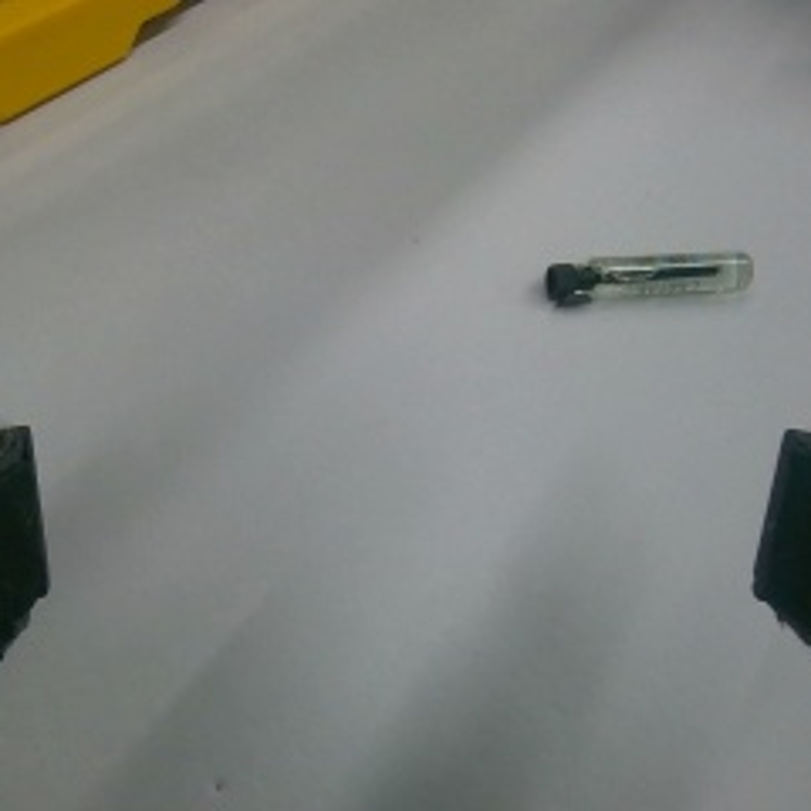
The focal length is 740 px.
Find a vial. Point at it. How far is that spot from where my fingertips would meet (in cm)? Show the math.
Where the fingertips would meet: at (397, 454), depth ≈ 11.4 cm
Vial: at (650, 278), depth ≈ 18.0 cm
Forward = object depth − fingertip depth = 18.0 − 11.4 = 6.6 cm
Right of the fingertips ≈ 6.8 cm
Down from the fingertips ≈ -3.9 cm
Distance = √(forward² + right² + down²) = √(6.6² + 6.8² + (-3.9)²) = 10.2 cm
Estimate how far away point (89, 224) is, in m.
0.191
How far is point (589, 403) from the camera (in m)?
0.167
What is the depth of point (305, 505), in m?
0.149
